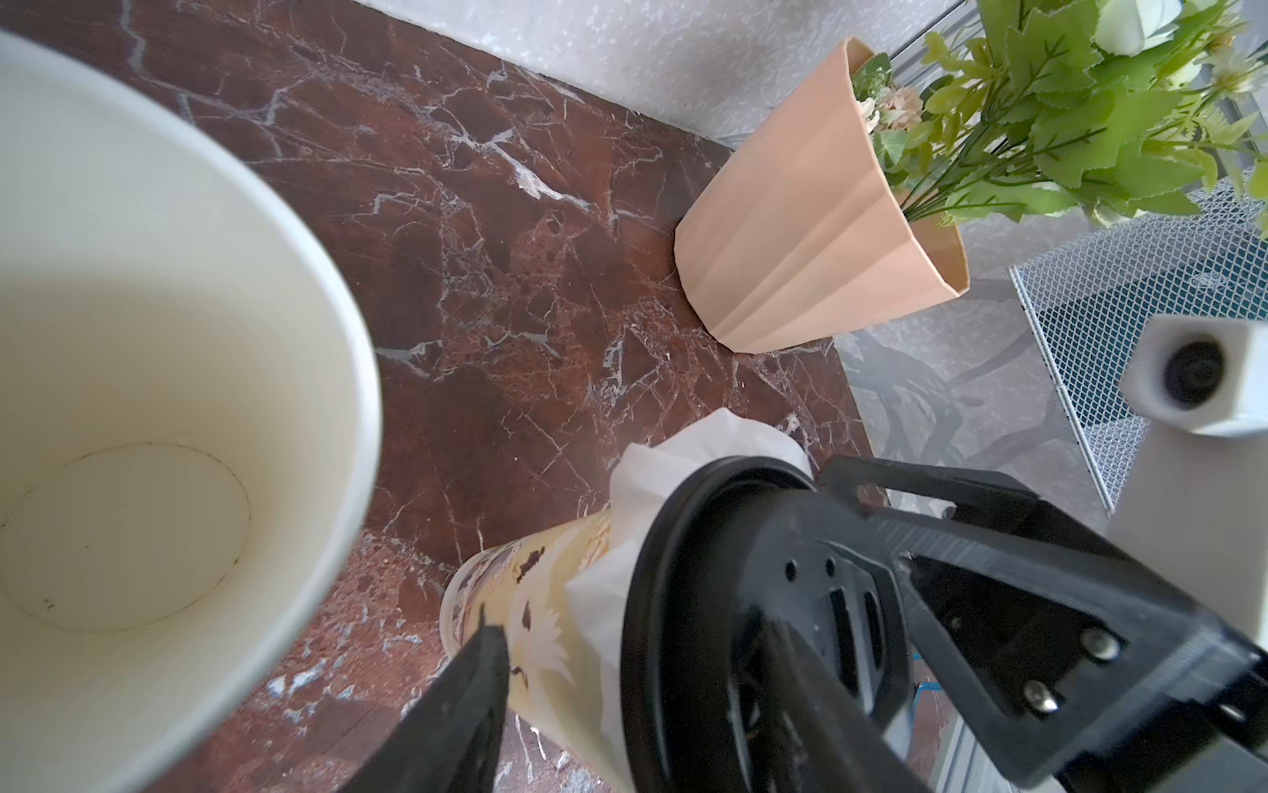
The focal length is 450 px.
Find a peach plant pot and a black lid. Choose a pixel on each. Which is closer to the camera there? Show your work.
Peach plant pot: at (803, 260), depth ≈ 32.1 cm
Black lid: at (755, 549), depth ≈ 8.9 cm
Compare the depths: 8.9 < 32.1
Closer: black lid
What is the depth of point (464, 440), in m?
0.251
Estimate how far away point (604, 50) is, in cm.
41.2
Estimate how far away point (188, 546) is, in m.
0.171
